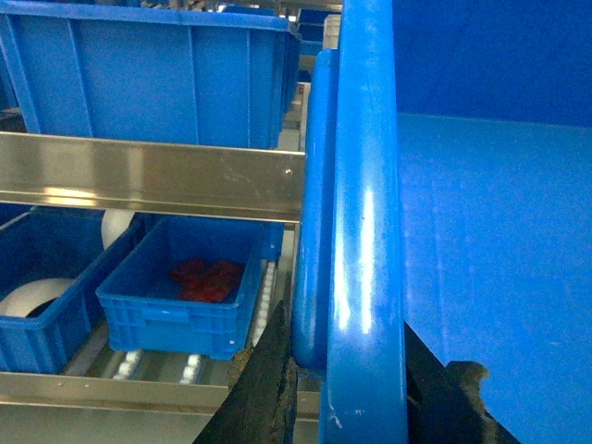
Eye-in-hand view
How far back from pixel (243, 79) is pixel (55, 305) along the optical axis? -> Roughly 340 mm farther from the camera.
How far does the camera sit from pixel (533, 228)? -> Around 267 mm.
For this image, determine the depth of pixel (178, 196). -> Looks like 493 mm.
